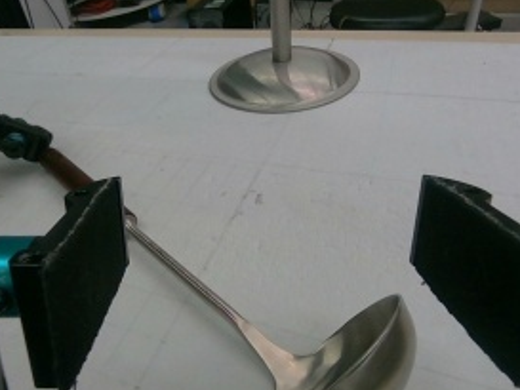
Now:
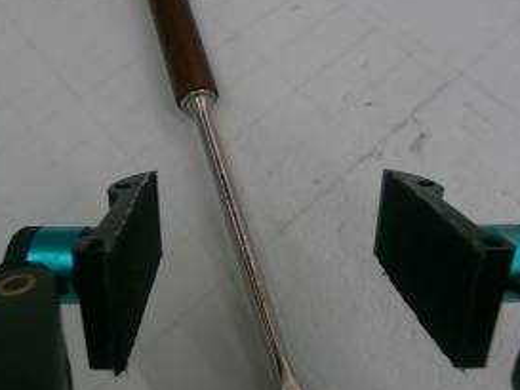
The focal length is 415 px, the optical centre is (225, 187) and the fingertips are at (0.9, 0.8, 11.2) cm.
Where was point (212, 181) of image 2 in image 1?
[152, 261]
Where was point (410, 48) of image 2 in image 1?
[233, 163]
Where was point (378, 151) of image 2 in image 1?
[239, 211]
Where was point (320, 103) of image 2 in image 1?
[197, 204]
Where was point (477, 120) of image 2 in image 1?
[282, 178]
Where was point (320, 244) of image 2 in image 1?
[230, 264]
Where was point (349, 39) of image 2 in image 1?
[198, 171]
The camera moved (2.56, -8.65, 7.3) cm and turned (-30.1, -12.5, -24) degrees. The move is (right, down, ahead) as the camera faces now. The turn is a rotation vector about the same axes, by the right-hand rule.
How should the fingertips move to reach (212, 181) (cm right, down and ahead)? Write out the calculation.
Match in image 1: (152, 261)
Lens distortion: small
With the camera's turn undone = (152, 261) rotated by (30.1, 12.5, 24) degrees = (264, 23)
Parallax in y = 23 - 181 = -158 px
Pixels from centre = 23 - 187 = -164 px
Depth = (focal length * move down - pixels from centre * move ahead) / parallax = (415 * (-8.65) - (-164) * 7.3) / (-158) = (-3589.75 - (-1197.2)) / (-158) = -2392.55 / (-158) = 15.1 cm
Right of the camera = (x - centre x) * depth / focal length = (212 - 225) * 15.1 / 415 = -0.5 cm
Down from the camera = (y - centre y) * depth / focal length = (181 - 187) * 15.1 / 415 = -0.2 cm
Offset = (right, down, depth) - fingertips = (-0.5, -0.2, 15.1) - (0.9, 0.8, 11.2) = (-1.4, -1.0, 3.9) cm
Between the fingers? no
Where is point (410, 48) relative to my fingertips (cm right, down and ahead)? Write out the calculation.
Match in image 1: (233, 163)
Lens distortion: small
With the camera's turn undone = (233, 163) rotated by (30.1, 12.5, 24) degrees = (400, -56)
Parallax in y = -56 - 48 = -104 px
Pixels from centre = -56 - 187 = -243 px
Depth = (focal length * move down - pixels from centre * move ahead) / parallax = (415 * (-8.65) - (-243) * 7.3) / (-104) = (-3589.75 - (-1773.9)) / (-104) = -1815.85 / (-104) = 17.5 cm
Right of the camera = (x - centre x) * depth / focal length = (410 - 225) * 17.5 / 415 = 7.8 cm
Down from the camera = (y - centre y) * depth / focal length = (48 - 187) * 17.5 / 415 = -5.9 cm
Offset = (right, down, depth) - fingertips = (7.8, -5.9, 17.5) - (0.9, 0.8, 11.2) = (6.9, -6.7, 6.3) cm
Between the fingers? no
